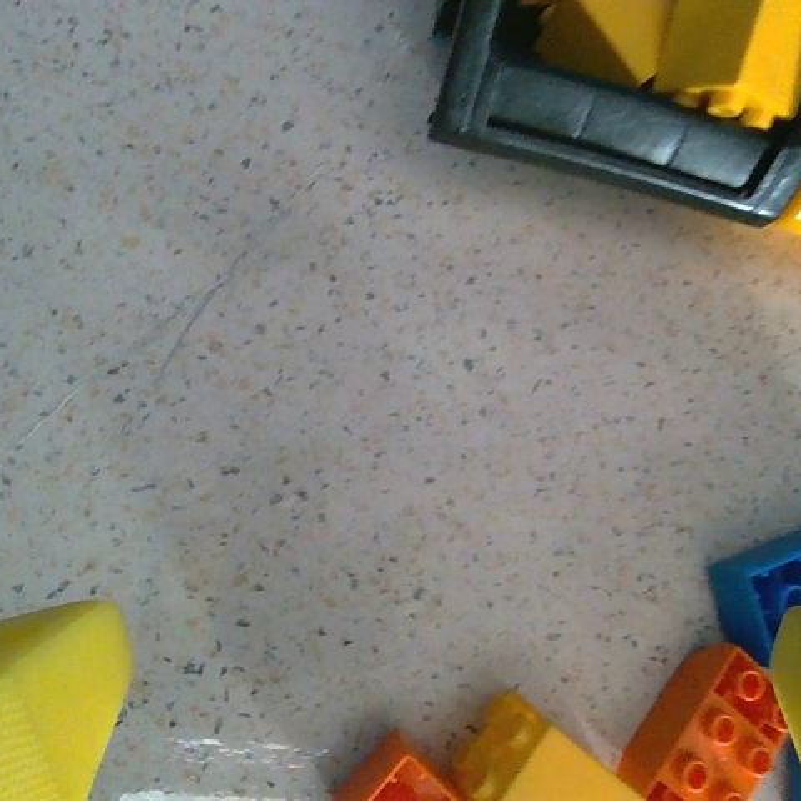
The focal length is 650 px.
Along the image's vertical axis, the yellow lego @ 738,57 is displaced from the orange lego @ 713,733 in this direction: up.
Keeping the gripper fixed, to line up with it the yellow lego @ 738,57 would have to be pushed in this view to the left.
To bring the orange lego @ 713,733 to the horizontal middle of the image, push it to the left.
